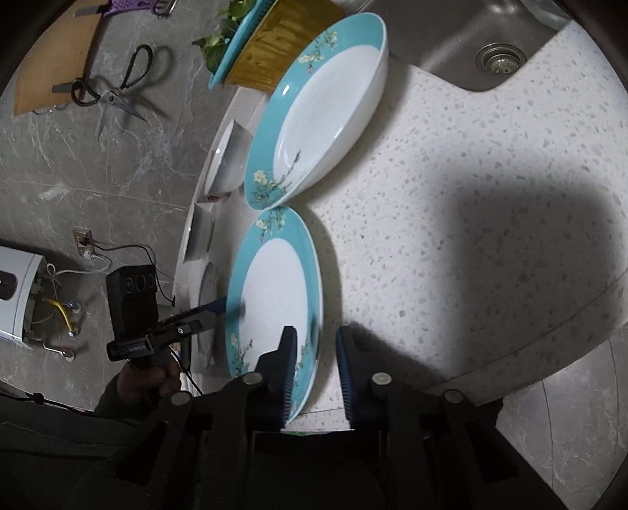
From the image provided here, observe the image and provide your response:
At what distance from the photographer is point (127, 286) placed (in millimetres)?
208

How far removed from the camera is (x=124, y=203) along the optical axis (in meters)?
0.517

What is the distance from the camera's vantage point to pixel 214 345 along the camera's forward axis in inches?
13.40

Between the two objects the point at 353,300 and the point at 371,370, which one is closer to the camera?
the point at 371,370

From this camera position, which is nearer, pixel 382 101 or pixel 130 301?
pixel 382 101

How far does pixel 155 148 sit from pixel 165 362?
486 mm

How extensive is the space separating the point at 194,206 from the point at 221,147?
20.8 cm

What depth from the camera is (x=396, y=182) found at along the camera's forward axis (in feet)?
0.345

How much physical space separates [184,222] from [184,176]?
0.172 metres

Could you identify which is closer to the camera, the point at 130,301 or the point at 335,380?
the point at 335,380

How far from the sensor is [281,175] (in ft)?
0.671

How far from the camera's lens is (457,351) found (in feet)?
0.230

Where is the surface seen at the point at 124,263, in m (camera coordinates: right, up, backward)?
(-0.717, 0.011, -0.697)

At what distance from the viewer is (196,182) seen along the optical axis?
1.794 feet

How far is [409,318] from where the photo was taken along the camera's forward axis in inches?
3.49

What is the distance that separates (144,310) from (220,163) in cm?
19.7

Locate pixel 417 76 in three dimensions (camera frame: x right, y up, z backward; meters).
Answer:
(0.059, 0.111, -0.098)
